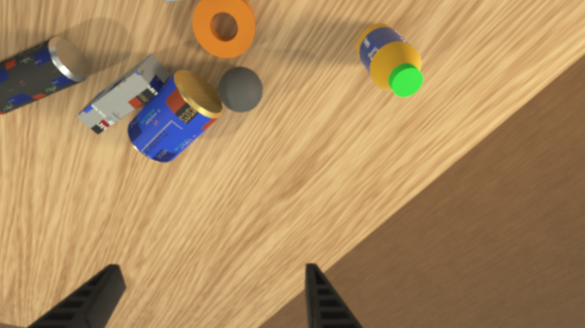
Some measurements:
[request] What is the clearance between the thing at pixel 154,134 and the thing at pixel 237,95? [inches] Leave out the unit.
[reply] 0.2
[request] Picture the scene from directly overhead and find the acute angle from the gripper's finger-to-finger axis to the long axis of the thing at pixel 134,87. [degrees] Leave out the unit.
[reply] 32
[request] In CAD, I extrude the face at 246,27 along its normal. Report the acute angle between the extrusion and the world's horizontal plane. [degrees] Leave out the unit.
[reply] 90
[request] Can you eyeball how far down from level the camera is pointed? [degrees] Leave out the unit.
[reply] 52
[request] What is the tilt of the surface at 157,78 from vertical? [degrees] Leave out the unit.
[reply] 0
